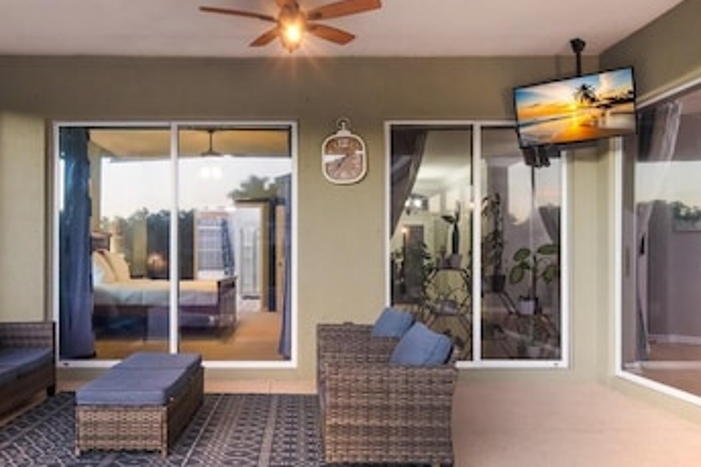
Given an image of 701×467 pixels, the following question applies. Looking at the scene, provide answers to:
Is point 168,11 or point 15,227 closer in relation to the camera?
point 168,11

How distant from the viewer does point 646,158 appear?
609cm

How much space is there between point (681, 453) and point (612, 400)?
152 centimetres

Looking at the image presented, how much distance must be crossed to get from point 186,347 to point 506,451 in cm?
361

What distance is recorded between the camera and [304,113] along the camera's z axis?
254 inches

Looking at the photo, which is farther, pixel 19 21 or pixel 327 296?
pixel 327 296

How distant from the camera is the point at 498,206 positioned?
6.73 m

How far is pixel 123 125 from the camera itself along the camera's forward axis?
21.1 feet

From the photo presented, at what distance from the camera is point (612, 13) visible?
5.53 metres

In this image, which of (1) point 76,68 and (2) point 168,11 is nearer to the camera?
(2) point 168,11

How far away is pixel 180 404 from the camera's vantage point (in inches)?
163

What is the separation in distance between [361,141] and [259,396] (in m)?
2.78

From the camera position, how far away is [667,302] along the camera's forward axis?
19.2ft

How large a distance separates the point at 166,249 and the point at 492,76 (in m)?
3.86

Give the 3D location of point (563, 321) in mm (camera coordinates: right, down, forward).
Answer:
(2175, 922, 6655)

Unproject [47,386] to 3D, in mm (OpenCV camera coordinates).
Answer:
(-2710, 1364, 5224)

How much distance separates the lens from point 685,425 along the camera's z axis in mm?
5037

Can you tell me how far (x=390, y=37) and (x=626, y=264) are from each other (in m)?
3.17

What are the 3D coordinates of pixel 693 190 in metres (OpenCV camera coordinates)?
(2.79, -0.34, 5.43)

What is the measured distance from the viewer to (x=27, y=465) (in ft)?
11.6

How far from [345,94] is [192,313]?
9.25ft
